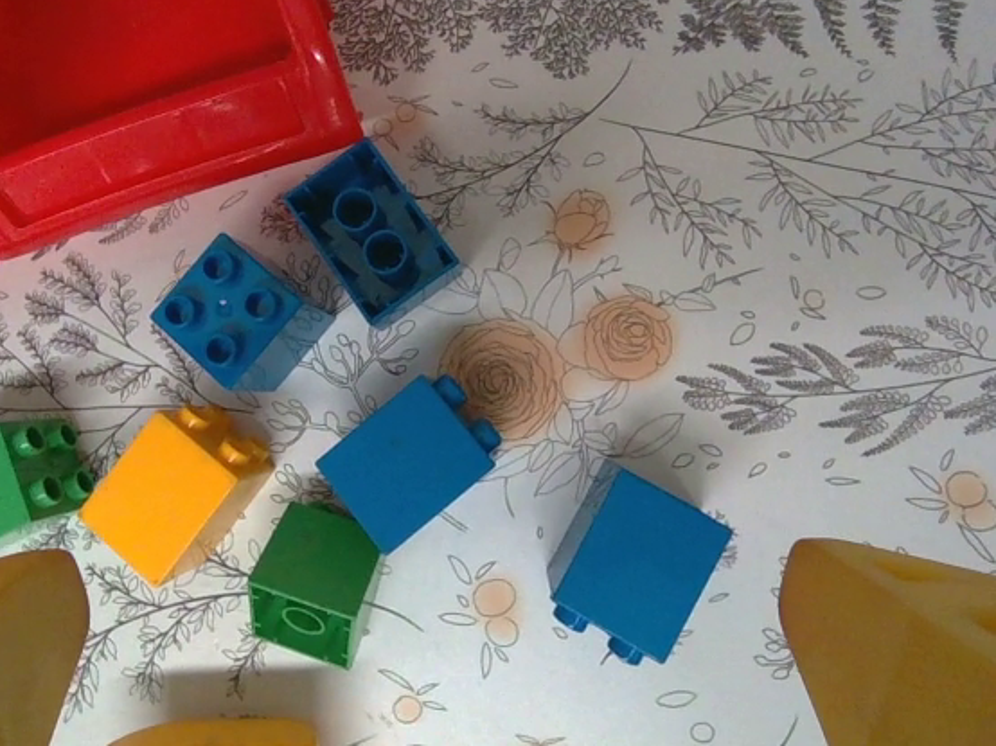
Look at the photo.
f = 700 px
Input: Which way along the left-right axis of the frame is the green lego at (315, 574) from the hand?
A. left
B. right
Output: A
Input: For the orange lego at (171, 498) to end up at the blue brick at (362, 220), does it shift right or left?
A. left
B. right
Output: B
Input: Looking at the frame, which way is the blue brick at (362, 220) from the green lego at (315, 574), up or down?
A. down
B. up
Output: B
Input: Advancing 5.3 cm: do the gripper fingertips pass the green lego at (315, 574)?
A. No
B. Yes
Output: A
